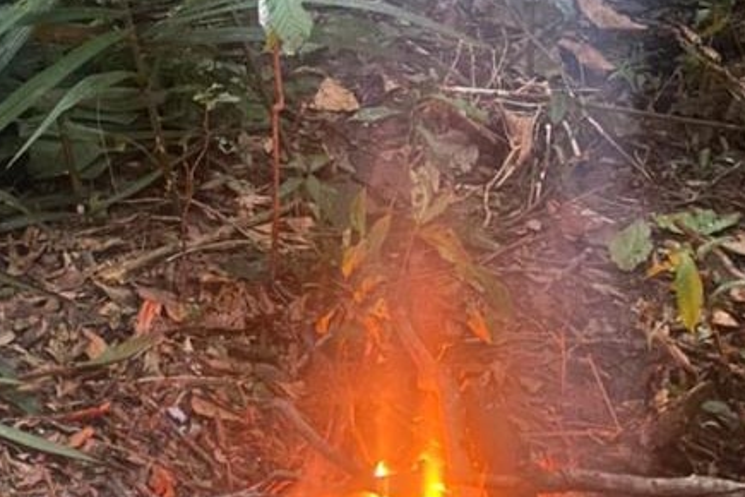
**So which is further, the small plant @ 675,254 or the twig @ 648,485? Use a full sentence.**
Between the small plant @ 675,254 and the twig @ 648,485, the greater distance from the camera belongs to the small plant.

